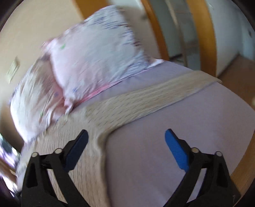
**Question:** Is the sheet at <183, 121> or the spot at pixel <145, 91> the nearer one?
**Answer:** sheet at <183, 121>

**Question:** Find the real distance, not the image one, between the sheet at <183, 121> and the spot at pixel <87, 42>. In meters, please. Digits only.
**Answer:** 0.410

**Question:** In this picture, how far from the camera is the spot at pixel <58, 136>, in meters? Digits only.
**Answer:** 0.296

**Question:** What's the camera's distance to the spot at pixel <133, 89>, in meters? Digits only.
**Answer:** 0.342

